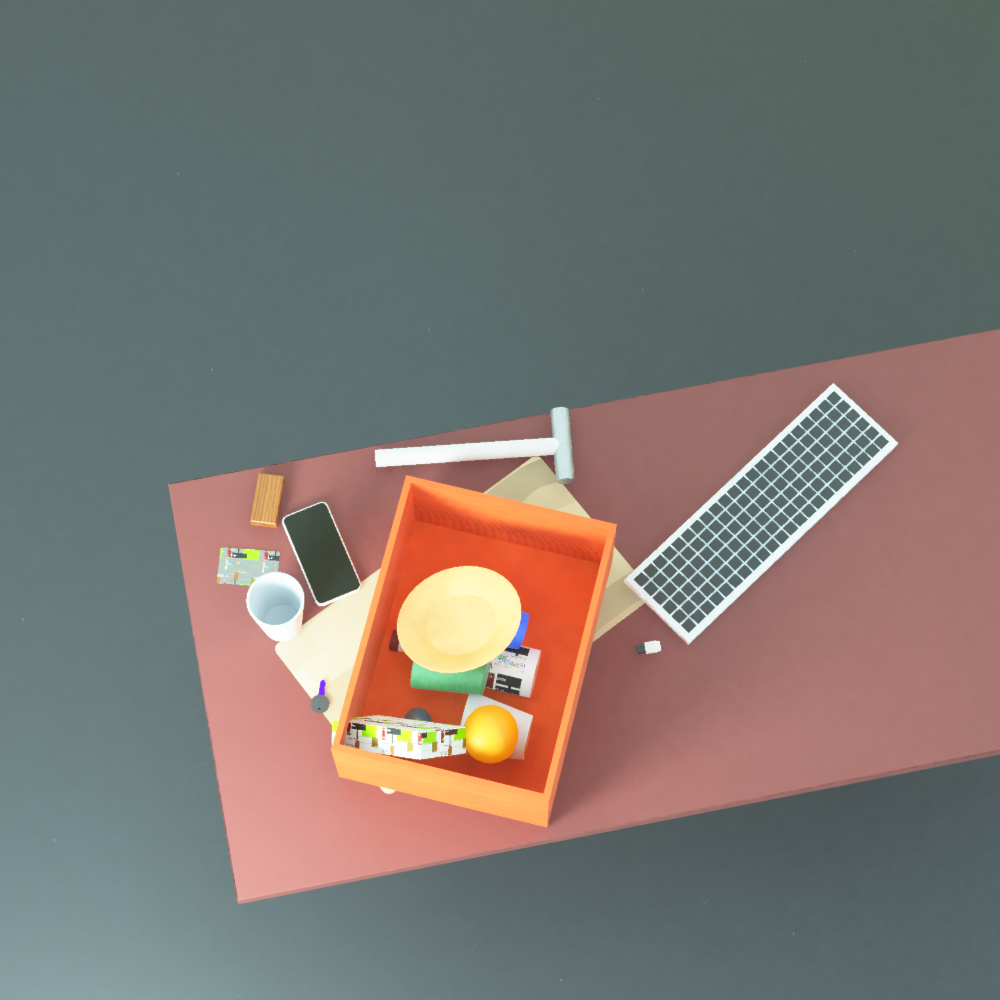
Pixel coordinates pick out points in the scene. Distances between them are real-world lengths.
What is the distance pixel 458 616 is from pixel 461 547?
0.628 ft

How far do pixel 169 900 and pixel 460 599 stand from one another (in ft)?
3.316

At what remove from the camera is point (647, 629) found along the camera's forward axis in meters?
3.653

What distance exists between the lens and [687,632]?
11.929 feet

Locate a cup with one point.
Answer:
(277,605)

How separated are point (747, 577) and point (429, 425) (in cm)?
100.5

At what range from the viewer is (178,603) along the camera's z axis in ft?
14.466

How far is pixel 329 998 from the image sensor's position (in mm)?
4192

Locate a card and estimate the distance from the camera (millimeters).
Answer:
(245, 565), 3686 millimeters

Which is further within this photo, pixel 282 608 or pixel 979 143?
pixel 979 143

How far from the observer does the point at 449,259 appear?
461.3cm

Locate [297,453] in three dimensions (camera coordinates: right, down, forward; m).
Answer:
(-0.356, -0.082, 4.496)

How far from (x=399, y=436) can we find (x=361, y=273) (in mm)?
321

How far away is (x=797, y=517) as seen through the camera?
368.7 cm

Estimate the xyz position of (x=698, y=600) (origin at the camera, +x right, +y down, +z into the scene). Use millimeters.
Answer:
(283, 143, 3648)

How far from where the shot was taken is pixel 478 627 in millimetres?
3504

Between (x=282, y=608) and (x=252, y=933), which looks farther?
(x=252, y=933)

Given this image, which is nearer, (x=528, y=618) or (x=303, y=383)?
(x=528, y=618)

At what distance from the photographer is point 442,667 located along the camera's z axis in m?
3.463
